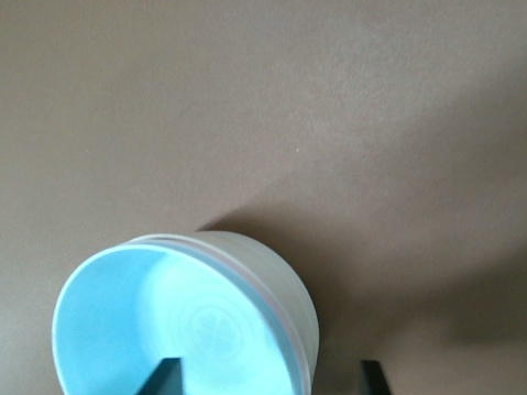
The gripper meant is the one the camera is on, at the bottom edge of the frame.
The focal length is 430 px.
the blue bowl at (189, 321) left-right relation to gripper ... left
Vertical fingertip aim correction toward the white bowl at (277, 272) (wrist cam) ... up
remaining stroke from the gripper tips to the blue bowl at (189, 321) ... 48 millimeters
